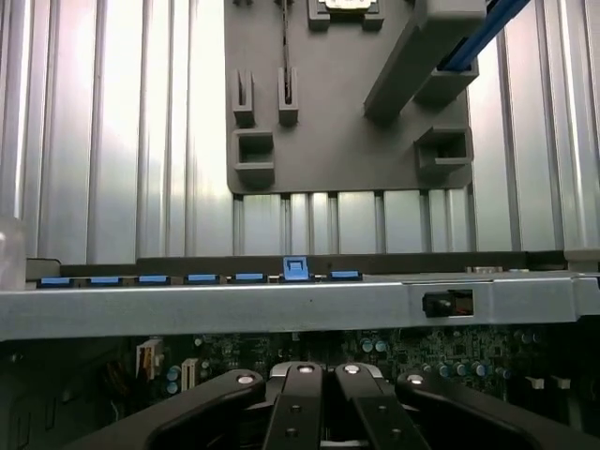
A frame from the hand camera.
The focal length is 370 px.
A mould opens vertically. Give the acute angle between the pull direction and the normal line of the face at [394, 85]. 89 degrees
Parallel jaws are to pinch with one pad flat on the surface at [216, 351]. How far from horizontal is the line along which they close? 88 degrees
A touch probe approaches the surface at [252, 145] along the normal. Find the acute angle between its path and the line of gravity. 83 degrees
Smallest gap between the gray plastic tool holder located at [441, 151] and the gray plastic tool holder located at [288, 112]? 10.1 centimetres
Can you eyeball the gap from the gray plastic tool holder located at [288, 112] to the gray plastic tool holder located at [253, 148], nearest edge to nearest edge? 2.3 centimetres
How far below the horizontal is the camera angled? 82 degrees
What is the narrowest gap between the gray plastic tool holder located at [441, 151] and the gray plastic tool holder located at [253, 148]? 11.9 centimetres
